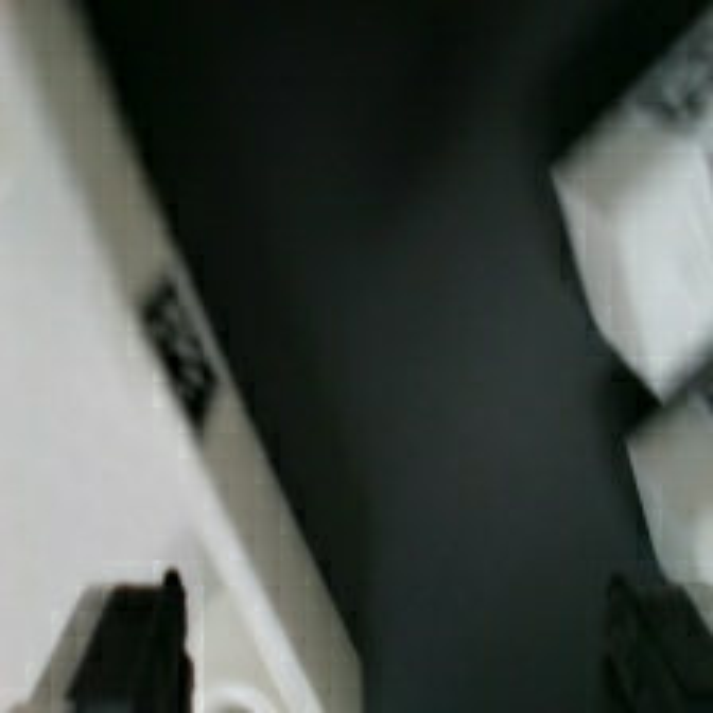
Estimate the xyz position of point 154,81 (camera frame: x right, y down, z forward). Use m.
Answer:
(-0.050, -0.037, 0.121)

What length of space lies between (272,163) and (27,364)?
70 mm

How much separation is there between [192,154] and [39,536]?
0.252ft

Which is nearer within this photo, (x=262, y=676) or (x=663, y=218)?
(x=663, y=218)

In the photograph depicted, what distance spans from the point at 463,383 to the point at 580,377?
0.04 metres

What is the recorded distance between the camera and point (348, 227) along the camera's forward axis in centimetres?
13.3

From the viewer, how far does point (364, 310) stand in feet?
0.45

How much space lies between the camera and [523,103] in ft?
0.42

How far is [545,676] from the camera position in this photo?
168 mm

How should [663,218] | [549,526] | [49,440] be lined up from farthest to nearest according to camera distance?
1. [549,526]
2. [49,440]
3. [663,218]

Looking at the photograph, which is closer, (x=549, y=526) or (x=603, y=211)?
(x=603, y=211)

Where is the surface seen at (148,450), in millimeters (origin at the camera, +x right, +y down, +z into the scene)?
(-59, 15, 139)

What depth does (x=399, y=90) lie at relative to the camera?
127mm

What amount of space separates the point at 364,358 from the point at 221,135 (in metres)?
0.05

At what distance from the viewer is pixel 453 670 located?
0.16 metres

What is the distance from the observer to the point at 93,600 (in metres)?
0.08

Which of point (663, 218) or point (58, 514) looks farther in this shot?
point (58, 514)

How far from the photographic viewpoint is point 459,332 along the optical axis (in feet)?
0.46

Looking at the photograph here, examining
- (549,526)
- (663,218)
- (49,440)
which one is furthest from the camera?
(549,526)

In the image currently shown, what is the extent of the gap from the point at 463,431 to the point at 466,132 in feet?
0.16

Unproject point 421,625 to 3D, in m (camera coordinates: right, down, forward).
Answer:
(0.019, 0.049, 0.158)

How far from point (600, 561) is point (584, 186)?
73 mm

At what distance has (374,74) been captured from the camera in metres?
0.12
